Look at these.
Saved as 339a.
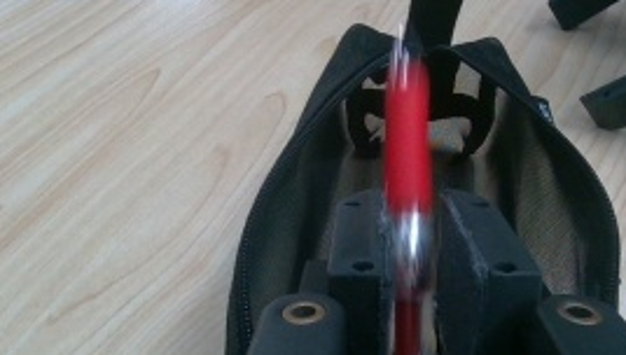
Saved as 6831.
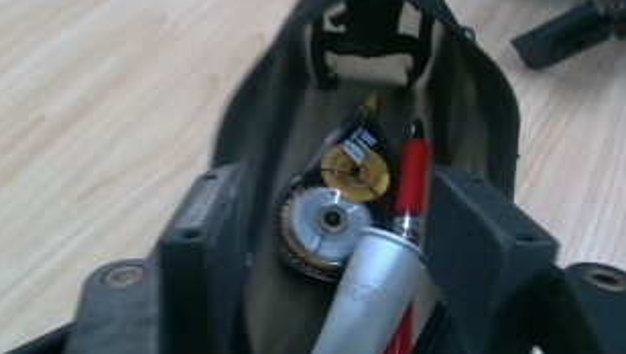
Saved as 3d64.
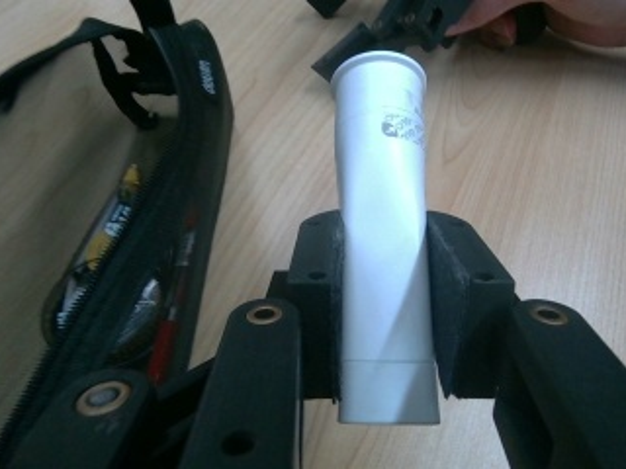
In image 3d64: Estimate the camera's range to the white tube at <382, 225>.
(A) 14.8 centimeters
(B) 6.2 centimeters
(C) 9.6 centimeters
(C)
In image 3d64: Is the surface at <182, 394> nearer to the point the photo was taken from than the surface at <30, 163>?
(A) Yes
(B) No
(A)
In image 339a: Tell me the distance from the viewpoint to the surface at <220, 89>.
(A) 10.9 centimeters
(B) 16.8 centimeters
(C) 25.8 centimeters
(C)
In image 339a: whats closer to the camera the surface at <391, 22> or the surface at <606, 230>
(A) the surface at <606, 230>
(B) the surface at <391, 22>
(A)
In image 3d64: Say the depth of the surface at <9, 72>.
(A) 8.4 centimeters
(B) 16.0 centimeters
(B)
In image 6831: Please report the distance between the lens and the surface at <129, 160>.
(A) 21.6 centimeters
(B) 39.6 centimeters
(A)
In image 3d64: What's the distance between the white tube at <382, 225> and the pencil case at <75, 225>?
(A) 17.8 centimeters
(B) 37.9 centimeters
(A)
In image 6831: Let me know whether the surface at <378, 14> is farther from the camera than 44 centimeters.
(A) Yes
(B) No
(B)
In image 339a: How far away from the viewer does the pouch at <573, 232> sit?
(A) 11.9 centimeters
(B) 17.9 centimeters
(A)
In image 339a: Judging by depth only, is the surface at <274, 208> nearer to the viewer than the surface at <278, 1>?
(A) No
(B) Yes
(B)
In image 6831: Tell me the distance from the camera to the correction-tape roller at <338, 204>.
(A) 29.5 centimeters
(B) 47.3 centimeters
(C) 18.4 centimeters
(C)
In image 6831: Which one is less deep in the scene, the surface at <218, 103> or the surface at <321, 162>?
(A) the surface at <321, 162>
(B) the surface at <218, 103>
(A)
